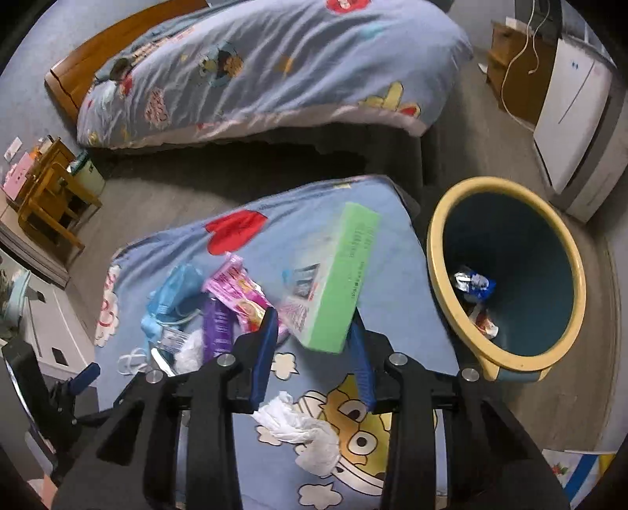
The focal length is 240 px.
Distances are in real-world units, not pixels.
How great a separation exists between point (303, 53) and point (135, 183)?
1045 millimetres

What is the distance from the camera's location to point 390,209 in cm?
29.5

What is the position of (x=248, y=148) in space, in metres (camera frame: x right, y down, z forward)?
(-0.229, -0.402, 0.802)

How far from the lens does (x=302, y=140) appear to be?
50.9cm

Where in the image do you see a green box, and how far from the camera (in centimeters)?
(334, 283), 10.9 centimeters

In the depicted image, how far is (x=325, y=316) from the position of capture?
108 mm

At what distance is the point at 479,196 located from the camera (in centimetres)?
27.1

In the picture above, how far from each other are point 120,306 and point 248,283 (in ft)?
0.812

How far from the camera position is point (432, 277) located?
0.224m

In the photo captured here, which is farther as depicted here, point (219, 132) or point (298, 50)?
point (219, 132)

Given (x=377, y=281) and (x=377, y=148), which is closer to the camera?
(x=377, y=281)

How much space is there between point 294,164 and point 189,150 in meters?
0.562

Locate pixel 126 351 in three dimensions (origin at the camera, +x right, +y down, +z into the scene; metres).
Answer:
(-0.277, 0.142, 0.264)

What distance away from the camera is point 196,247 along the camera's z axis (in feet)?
1.041

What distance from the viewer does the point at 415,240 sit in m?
0.270

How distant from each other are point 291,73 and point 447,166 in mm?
540

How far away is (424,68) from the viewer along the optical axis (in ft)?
0.653

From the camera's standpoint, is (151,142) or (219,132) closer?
(219,132)

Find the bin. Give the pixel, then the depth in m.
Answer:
[506, 270], 0.334 m
